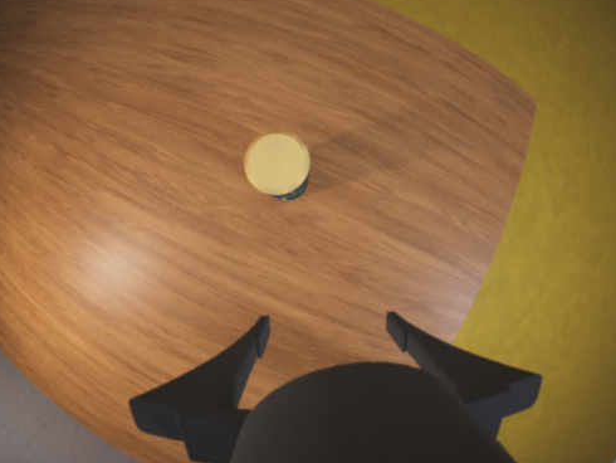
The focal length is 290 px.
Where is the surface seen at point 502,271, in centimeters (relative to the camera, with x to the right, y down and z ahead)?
(79.5, 16.9, 100.8)

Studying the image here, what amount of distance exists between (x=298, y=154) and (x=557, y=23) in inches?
77.34

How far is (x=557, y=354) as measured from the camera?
3.430 feet

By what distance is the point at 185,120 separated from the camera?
0.351m

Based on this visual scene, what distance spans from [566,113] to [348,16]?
140.2cm

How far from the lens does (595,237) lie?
1.006 metres

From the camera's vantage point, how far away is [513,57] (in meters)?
0.944

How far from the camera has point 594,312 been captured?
1.036m

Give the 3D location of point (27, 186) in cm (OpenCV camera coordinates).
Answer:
(-51.3, -7.5, 35.3)

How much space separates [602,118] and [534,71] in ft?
2.019

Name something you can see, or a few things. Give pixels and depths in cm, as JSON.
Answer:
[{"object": "can", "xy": [278, 165], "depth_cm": 22.4}]

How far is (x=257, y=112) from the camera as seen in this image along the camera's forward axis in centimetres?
35.1

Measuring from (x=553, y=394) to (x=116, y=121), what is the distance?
2146 millimetres

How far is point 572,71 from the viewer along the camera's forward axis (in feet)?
3.096

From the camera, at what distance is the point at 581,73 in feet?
3.096
